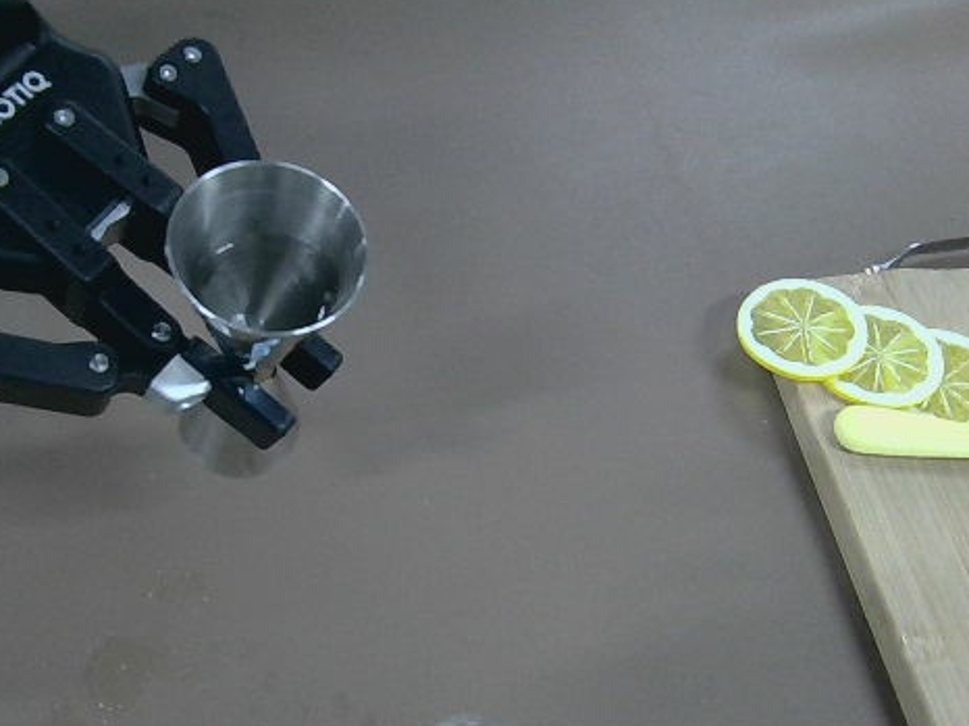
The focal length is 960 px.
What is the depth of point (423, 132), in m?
0.551
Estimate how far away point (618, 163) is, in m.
0.540
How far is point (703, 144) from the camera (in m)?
0.548
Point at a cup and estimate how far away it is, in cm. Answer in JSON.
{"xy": [265, 240], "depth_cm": 26.1}
